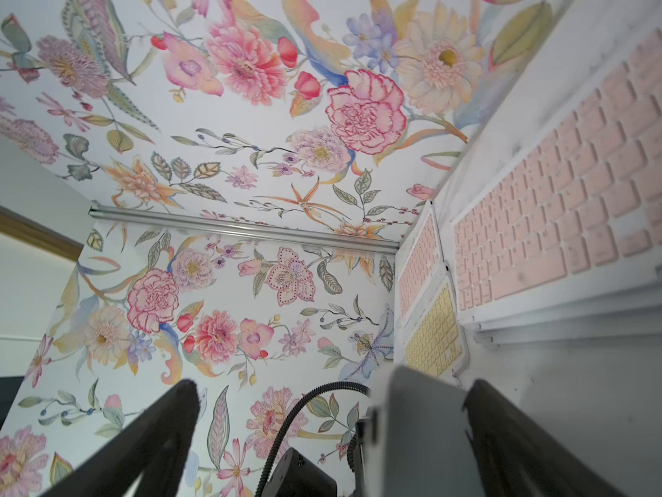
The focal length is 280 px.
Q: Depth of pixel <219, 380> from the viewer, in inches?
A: Close to 29.1 inches.
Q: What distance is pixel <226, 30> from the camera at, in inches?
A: Maybe 13.7 inches.
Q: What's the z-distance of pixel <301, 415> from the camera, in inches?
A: Roughly 28.4 inches.
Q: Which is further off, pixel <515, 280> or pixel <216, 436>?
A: Pixel <216, 436> is the more distant one.
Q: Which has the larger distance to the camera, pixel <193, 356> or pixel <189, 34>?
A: The more distant is pixel <193, 356>.
